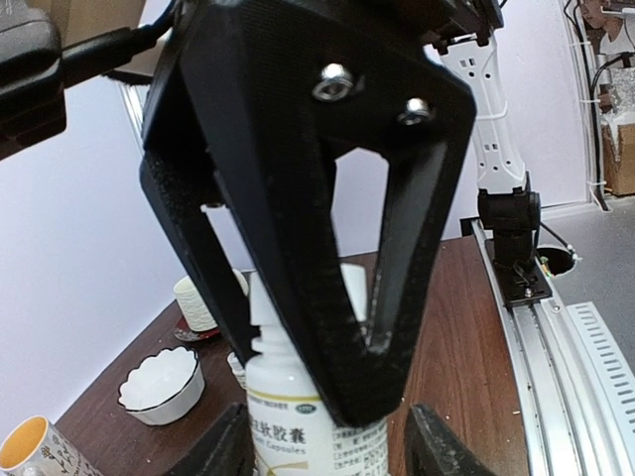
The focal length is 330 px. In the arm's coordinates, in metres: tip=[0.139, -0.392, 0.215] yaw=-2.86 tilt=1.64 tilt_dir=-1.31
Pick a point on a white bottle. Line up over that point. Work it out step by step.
White bottle: at (299, 440)
Spot straight below the gripper: (330, 421)
Error right in the picture ≈ 0.002 m
Error up in the picture ≈ -0.027 m
Picture right, in the arm's axes = (cos(yaw), sin(yaw)) = (cos(-2.86), sin(-2.86)) = (-0.961, -0.278)
Picture up, in the arm's axes = (-sin(yaw), cos(yaw)) = (0.278, -0.961)
Move = error right × picture right + error up × picture up = 0.002 × (-0.961, -0.278) + (-0.027) × (0.278, -0.961) = (-0.009, 0.025) m
Target = tip + move = (0.139, -0.392) + (-0.009, 0.025) = (0.130, -0.367) m
Length of the move = √((-0.009)² + 0.025²) = 0.027 m
Lined up already (within 0.02 m)? 0.027 ≥ 0.02, so no
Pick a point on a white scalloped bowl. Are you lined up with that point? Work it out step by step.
White scalloped bowl: at (164, 387)
Spot straight below the gripper: (330, 421)
Error right in the picture ≈ -0.314 m
Error up in the picture ≈ 0.265 m
Picture right, in the arm's axes = (cos(yaw), sin(yaw)) = (cos(-2.86), sin(-2.86)) = (-0.961, -0.278)
Picture up, in the arm's axes = (-sin(yaw), cos(yaw)) = (0.278, -0.961)
Move = error right × picture right + error up × picture up = -0.314 × (-0.961, -0.278) + 0.265 × (0.278, -0.961) = (0.375, -0.167) m
Target = tip + move = (0.139, -0.392) + (0.375, -0.167) = (0.514, -0.559) m
Length of the move = √(0.375² + (-0.167)²) = 0.411 m
Lined up (within 0.02 m)? 0.411 ≥ 0.02, so no
